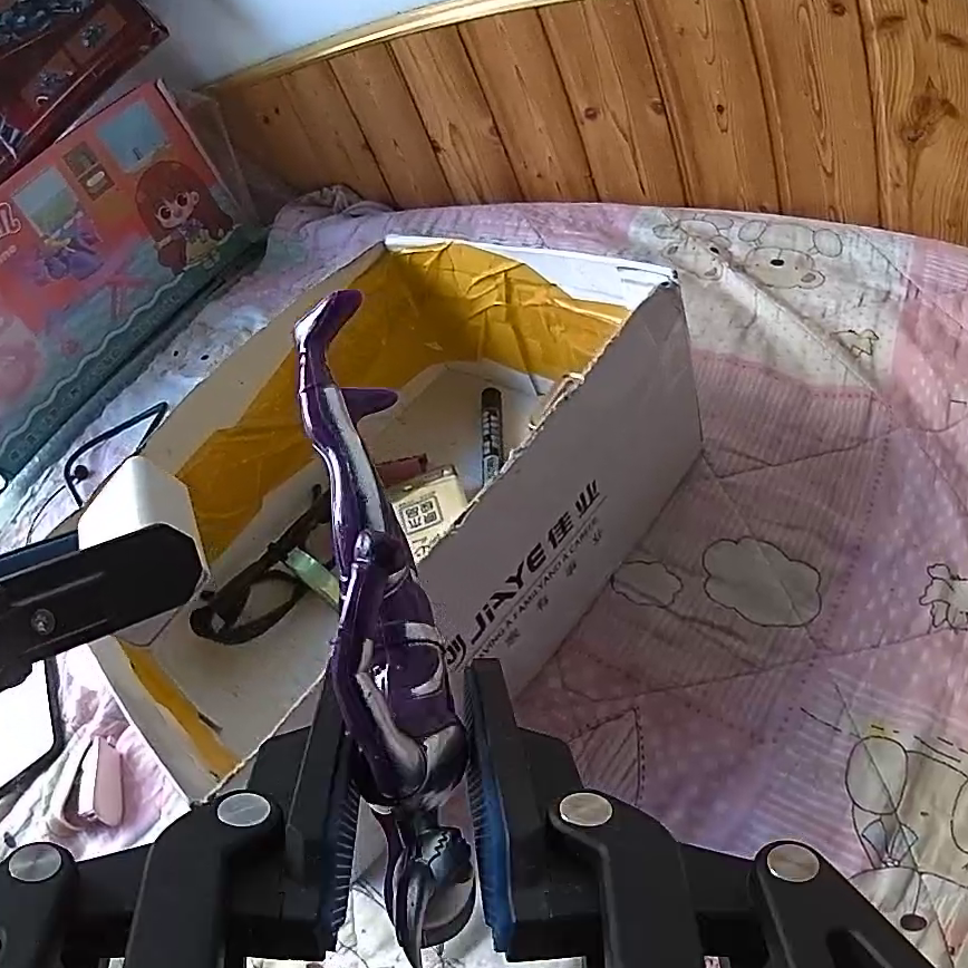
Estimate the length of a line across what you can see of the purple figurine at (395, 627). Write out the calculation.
Actual size ≈ 1.6 cm
Endpoints: (334, 640), (433, 619)
Size in the image = √((433 − 334)² + (640 − 619)²) = 101 px
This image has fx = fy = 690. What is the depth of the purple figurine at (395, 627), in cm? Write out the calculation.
Distance from the camera = focal length × actual size ÷ size in the image = 690 × 1.6 ÷ 101 = 10.9 cm
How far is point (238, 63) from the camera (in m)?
0.715
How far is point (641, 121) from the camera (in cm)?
50.6
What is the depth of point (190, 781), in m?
0.215
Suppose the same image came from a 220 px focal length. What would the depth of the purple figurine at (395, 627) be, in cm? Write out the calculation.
Distance from the camera = focal length × actual size ÷ size in the image = 220 × 1.6 ÷ 101 = 3.5 cm
